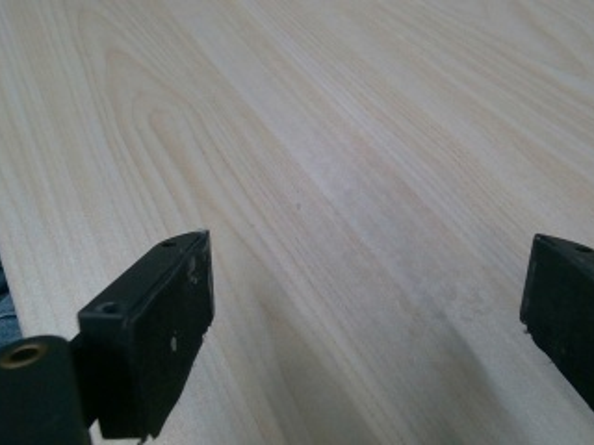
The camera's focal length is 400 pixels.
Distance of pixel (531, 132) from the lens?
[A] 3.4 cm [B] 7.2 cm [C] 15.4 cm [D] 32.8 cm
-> C
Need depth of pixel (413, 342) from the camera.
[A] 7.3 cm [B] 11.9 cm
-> B
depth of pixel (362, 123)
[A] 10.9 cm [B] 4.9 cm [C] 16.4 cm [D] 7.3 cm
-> C
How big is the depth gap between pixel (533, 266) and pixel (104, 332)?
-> 2.2 cm
